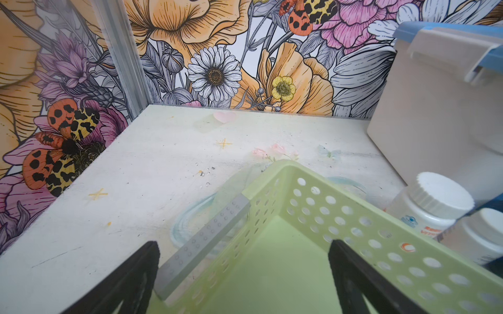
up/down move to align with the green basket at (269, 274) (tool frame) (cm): down 9.2
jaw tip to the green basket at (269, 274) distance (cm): 10.4
